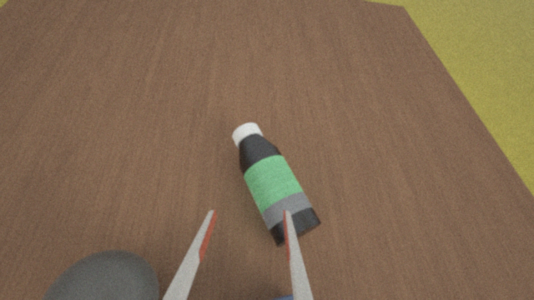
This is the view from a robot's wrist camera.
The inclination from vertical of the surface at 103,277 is 66°.
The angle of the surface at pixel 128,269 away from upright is 41°.
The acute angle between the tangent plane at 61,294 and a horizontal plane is 23°.
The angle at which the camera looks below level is 56°.
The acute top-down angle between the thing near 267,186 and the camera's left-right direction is 64°.
